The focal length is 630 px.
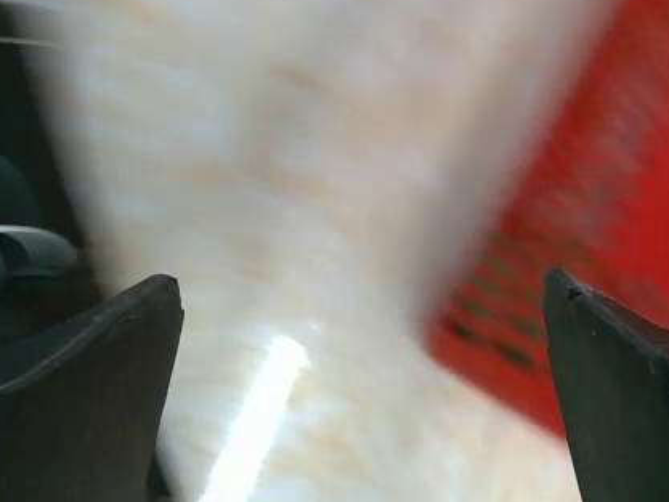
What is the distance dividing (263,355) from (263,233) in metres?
0.066

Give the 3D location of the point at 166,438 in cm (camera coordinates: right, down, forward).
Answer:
(-8.6, 9.5, 32.8)

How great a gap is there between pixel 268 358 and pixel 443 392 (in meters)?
0.122

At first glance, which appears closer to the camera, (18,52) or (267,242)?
(18,52)

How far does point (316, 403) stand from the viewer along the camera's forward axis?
0.364 metres

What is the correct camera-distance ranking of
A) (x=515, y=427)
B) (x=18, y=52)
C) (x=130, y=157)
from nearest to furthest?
1. (x=18, y=52)
2. (x=130, y=157)
3. (x=515, y=427)

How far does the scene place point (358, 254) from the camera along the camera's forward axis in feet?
1.204

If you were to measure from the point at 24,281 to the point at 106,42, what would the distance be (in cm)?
12.7

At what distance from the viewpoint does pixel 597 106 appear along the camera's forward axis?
0.389 metres

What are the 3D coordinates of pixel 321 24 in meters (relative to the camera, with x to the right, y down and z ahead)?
(-0.007, -0.127, 0.344)

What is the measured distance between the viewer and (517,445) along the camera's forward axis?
1.422ft

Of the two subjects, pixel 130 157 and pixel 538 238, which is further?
pixel 538 238

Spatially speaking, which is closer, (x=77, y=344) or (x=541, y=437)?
(x=77, y=344)

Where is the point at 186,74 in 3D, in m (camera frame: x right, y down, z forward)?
(-0.075, -0.090, 0.315)

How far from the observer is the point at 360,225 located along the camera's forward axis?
36.5cm

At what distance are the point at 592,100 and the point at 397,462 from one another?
0.262 meters

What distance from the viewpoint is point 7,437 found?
8.1 centimetres

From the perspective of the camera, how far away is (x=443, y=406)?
40.3 cm

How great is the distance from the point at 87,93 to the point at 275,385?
0.590 ft

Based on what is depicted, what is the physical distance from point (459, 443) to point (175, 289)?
0.311 m

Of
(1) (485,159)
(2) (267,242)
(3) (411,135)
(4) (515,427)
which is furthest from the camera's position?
(4) (515,427)

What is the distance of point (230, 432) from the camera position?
0.343 meters

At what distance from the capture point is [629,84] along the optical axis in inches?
14.76
